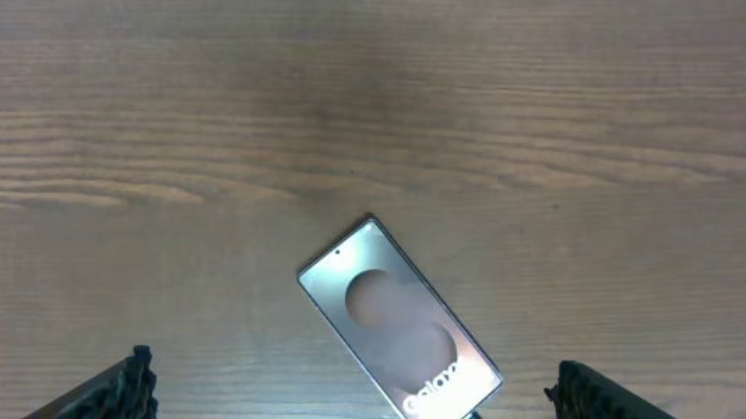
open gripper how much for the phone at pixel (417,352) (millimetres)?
Maybe 79 mm.
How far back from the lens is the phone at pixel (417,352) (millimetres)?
Close to 347 mm.
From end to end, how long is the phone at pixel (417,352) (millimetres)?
162 mm, roughly.
